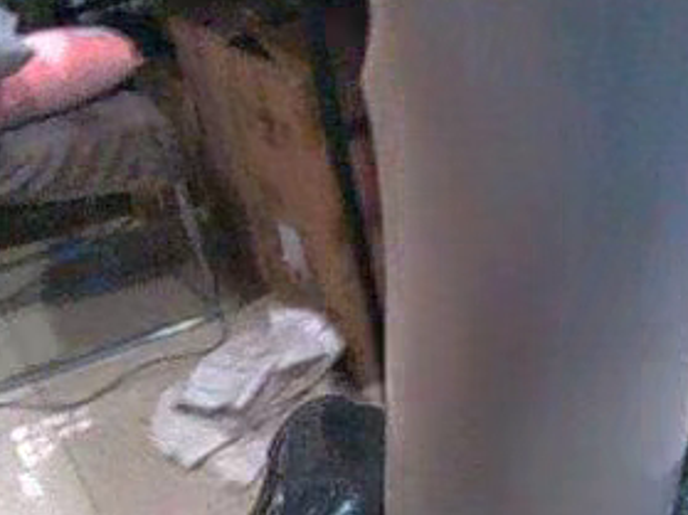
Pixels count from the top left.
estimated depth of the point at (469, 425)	60 mm
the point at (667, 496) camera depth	65 mm
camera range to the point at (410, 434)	64 mm
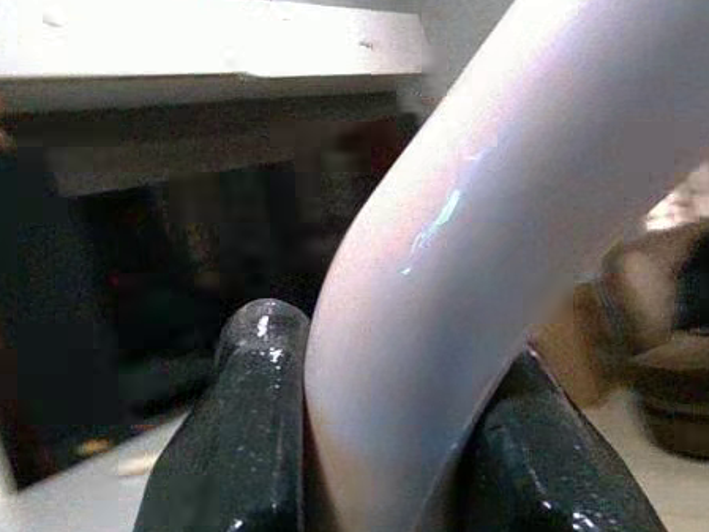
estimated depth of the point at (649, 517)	58 mm
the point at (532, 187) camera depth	61 mm
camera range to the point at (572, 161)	62 mm
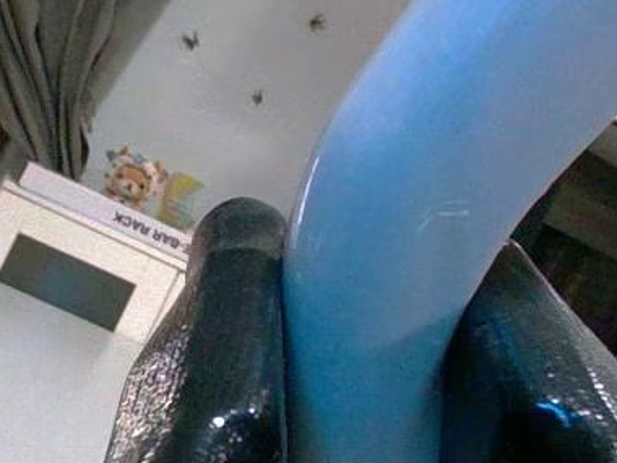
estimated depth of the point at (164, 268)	1098 mm
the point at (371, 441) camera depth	75 mm
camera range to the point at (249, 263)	71 mm
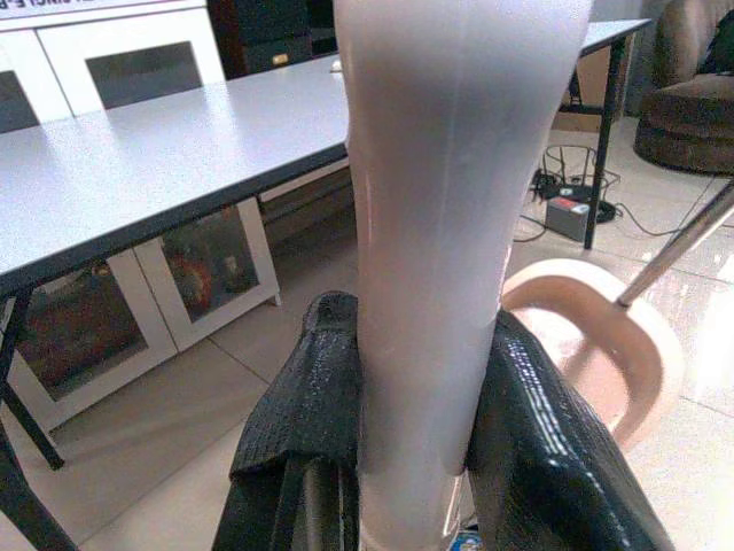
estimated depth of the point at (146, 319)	1205 mm
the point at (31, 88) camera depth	904 mm
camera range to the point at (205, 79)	1108 mm
